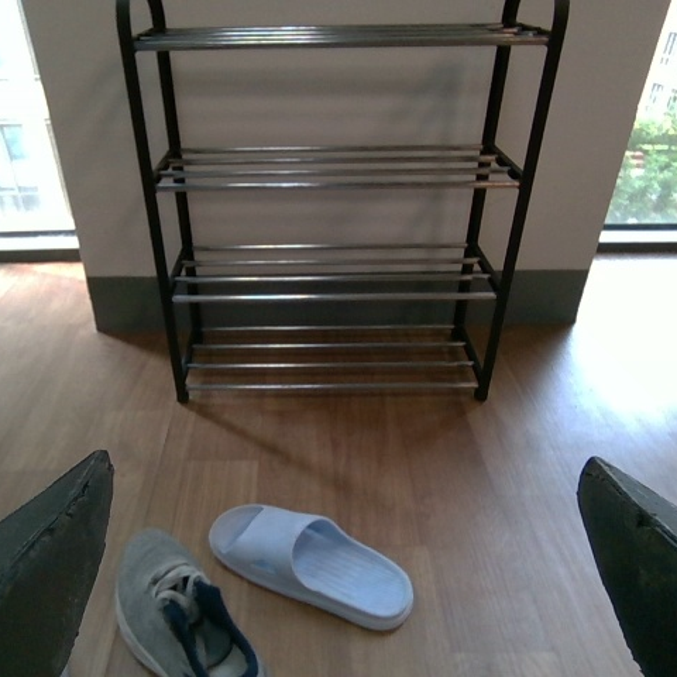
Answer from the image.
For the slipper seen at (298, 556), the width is 9.3 centimetres.
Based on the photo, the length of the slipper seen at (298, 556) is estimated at 24.2 centimetres.
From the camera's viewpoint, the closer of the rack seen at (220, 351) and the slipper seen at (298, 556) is the slipper.
